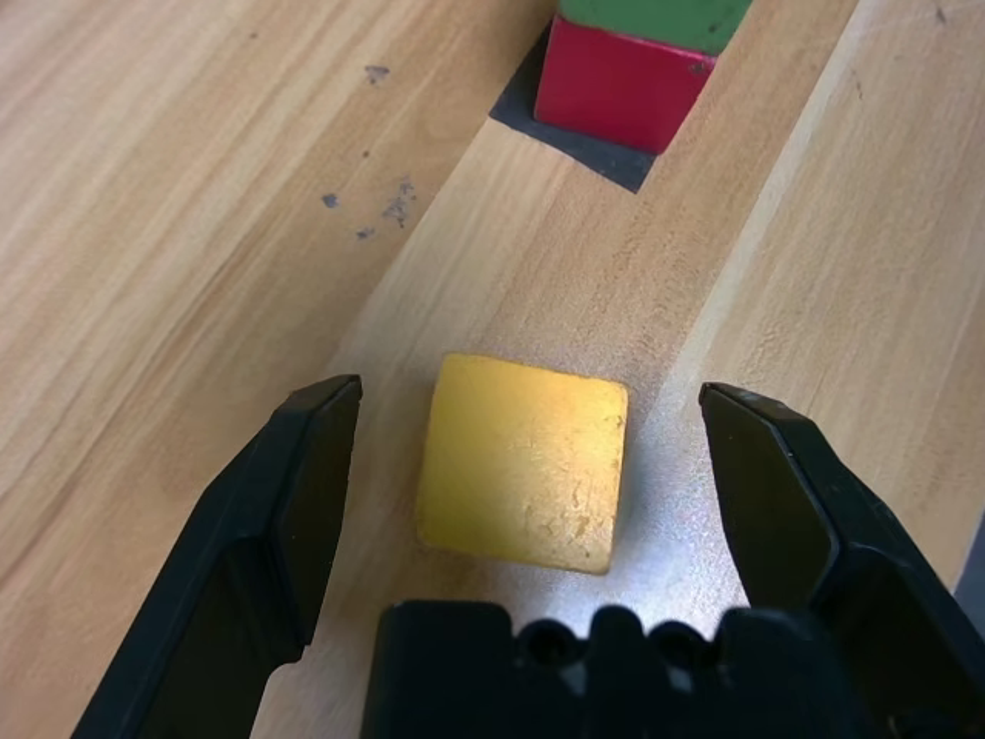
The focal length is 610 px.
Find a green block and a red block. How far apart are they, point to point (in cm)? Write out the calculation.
Green block: pixel (688, 23), depth ≈ 13.5 cm
Red block: pixel (617, 88), depth ≈ 15.5 cm
Gap across the image ≈ 1.3 cm
Depth gap = 15.5 − 13.5 = 2.0 cm
Distance = √(gap across the image² + depth gap²) = √(1.3² + 2.0²) = 2.4 cm
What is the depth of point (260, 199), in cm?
16.7
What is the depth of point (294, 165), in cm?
17.0
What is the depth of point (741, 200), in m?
0.175
